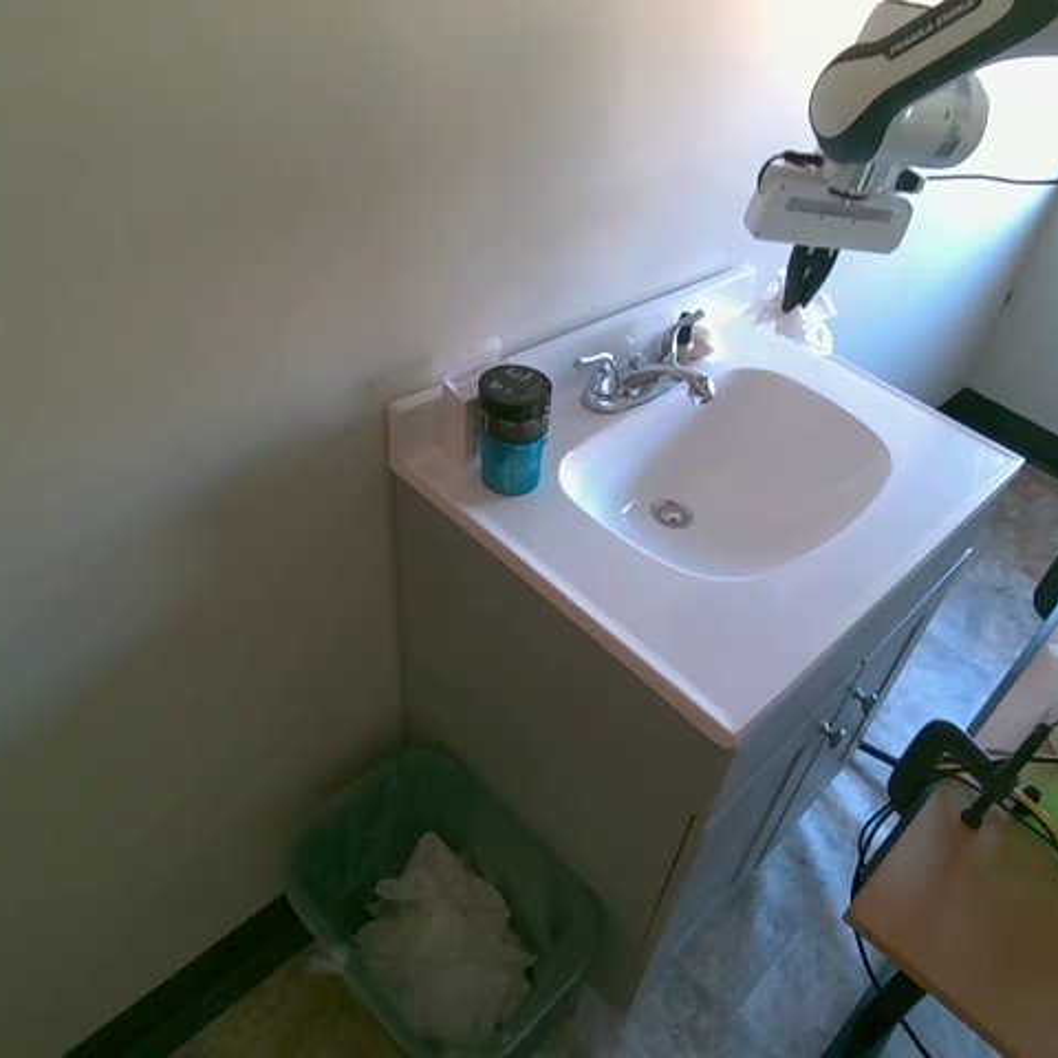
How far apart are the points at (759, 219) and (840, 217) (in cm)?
10.0
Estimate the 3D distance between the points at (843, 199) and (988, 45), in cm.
28.1
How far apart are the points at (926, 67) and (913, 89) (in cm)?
2.0
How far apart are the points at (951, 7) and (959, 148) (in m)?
0.161
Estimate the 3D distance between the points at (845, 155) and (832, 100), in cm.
4.9
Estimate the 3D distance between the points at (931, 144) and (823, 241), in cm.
19.3
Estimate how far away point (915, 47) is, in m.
0.709
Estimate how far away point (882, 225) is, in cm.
99.3
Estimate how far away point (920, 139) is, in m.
0.794
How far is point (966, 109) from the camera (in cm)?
79.3
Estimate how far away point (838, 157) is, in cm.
80.2
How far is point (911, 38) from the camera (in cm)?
71.0
